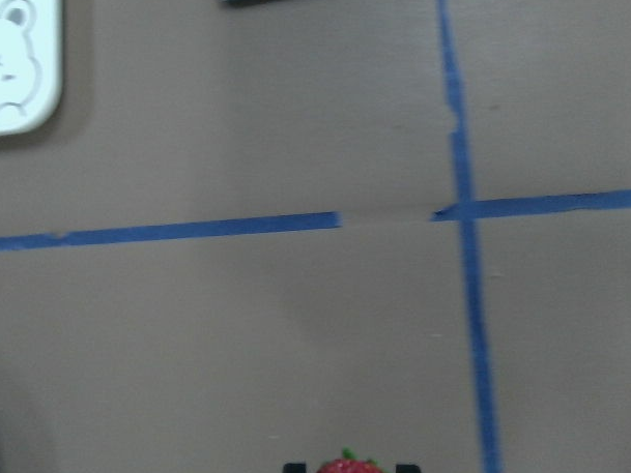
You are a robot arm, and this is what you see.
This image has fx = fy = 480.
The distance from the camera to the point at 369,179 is 27.3 centimeters.
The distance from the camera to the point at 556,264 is 25.3 centimeters.
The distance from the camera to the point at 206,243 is 28.7 centimeters.
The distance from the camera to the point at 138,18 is 30.6 centimeters.
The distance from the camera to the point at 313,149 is 27.9 centimeters.
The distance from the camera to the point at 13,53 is 31.2 centimeters.
